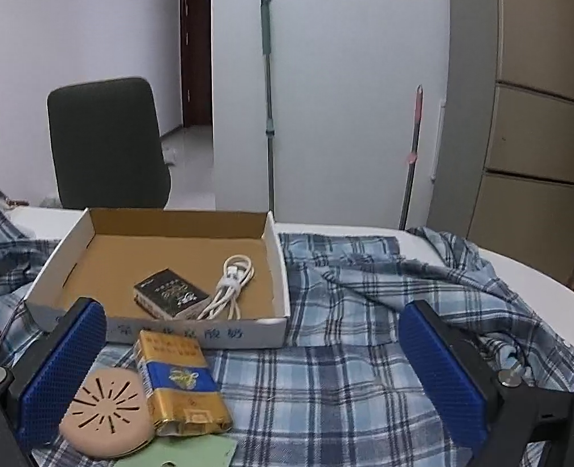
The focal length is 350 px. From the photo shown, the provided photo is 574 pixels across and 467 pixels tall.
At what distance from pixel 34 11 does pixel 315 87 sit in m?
1.804

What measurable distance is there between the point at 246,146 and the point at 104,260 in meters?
1.122

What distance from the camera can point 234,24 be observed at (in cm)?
118.7

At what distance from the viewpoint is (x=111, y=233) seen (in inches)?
16.45

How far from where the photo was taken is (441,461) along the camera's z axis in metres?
0.199

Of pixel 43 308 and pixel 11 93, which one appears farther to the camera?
pixel 11 93

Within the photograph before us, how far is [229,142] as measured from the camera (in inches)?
55.97

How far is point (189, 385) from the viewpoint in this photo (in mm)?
230

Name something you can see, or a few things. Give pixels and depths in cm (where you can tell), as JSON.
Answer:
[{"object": "small dark box", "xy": [170, 292], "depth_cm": 31.7}, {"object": "cardboard tray", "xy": [279, 275], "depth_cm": 34.5}, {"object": "yellow pack", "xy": [179, 380], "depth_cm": 22.7}, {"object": "plaid cloth", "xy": [364, 389], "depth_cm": 25.5}, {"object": "white cable", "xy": [230, 284]}]

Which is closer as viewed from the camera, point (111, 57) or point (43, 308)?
point (43, 308)

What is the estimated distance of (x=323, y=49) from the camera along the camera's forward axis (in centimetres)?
120.7

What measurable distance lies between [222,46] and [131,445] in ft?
4.521

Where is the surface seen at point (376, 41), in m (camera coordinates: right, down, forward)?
(0.360, -0.717, 1.167)

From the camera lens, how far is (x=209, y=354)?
0.947 ft

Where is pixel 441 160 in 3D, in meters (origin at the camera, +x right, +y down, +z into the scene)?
(0.629, -0.278, 1.294)

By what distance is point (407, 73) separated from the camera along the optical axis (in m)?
1.209

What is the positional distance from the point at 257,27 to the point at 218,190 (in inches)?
28.44
